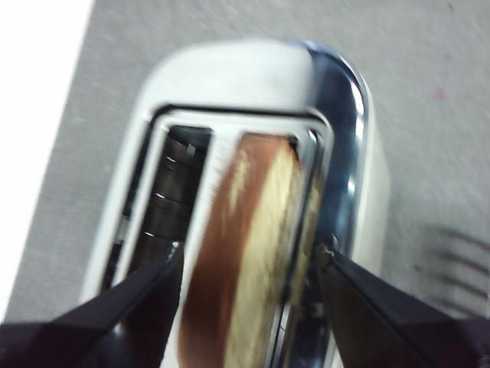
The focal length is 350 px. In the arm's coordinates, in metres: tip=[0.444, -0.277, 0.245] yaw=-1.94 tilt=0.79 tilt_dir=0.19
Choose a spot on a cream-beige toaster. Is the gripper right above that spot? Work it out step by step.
Cream-beige toaster: pixel (230, 77)
Where the gripper would land: (292, 261)
Error right in the picture ≈ -0.032 m
Error up in the picture ≈ 0.110 m
Picture right, in the arm's axes = (cos(yaw), sin(yaw)) = (cos(-1.94), sin(-1.94)) = (-0.361, -0.933)
Picture up, in the arm's axes = (-sin(yaw), cos(yaw)) = (0.933, -0.361)
Move = error right × picture right + error up × picture up = -0.032 × (-0.361, -0.933) + 0.110 × (0.933, -0.361) = (0.114, -0.010) m
Target = tip + move = (0.444, -0.277) + (0.114, -0.010) = (0.558, -0.287) m
Distance to move = √(0.114² + (-0.010)²) = 0.114 m
Lined up (within 0.02 m)? 0.114 ≥ 0.02, so no
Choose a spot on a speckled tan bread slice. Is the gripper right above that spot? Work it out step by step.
Speckled tan bread slice: pixel (245, 254)
Where the gripper would land: (292, 261)
Error right in the picture ≈ -0.020 m
Error up in the picture ≈ 0.004 m
Picture right, in the arm's axes = (cos(yaw), sin(yaw)) = (cos(-1.94), sin(-1.94)) = (-0.361, -0.933)
Picture up, in the arm's axes = (-sin(yaw), cos(yaw)) = (0.933, -0.361)
Move = error right × picture right + error up × picture up = -0.020 × (-0.361, -0.933) + 0.004 × (0.933, -0.361) = (0.011, 0.017) m
Target = tip + move = (0.444, -0.277) + (0.011, 0.017) = (0.455, -0.260) m
Distance to move = √(0.011² + 0.017²) = 0.02025 m
Lined up (within 0.02 m)? 0.02025 ≥ 0.02, so no
